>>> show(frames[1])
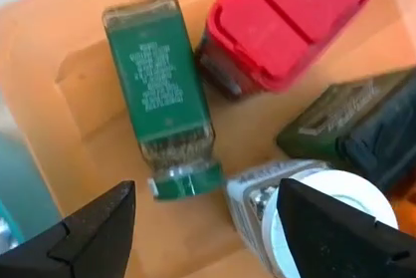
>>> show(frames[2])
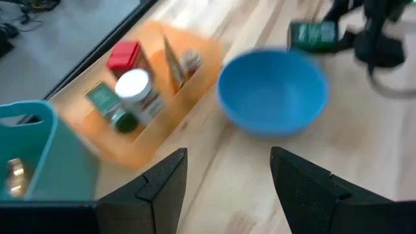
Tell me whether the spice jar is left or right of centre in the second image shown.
Left.

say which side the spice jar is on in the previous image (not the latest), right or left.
Left.

